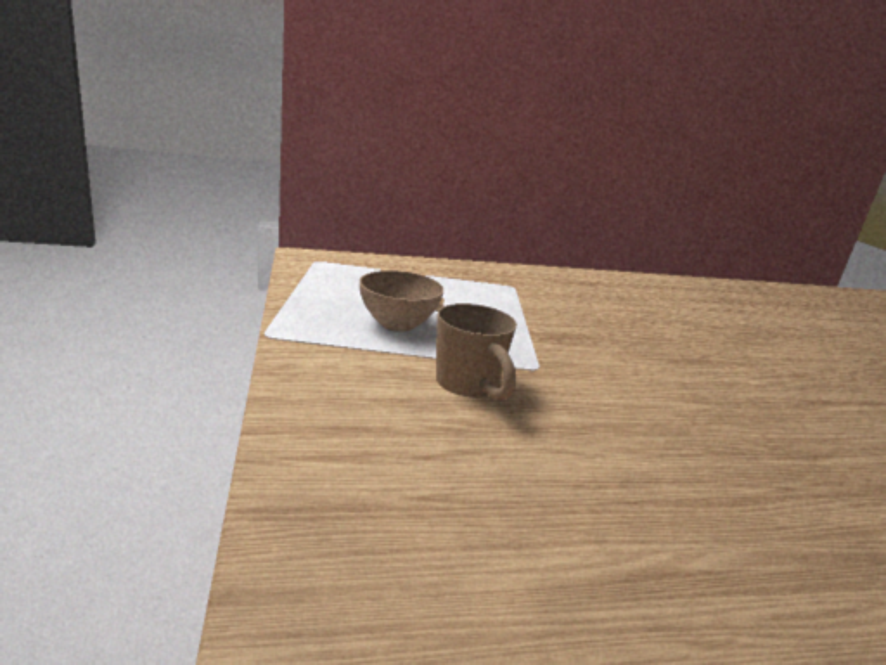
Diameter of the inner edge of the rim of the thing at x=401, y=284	9 cm
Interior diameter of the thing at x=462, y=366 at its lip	7 cm
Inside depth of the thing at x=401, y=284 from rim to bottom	4 cm
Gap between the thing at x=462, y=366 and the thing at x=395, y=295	5 cm
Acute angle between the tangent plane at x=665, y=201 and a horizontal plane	90°
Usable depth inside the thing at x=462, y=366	6 cm
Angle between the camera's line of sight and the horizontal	23°
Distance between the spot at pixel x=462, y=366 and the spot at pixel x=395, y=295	19 cm
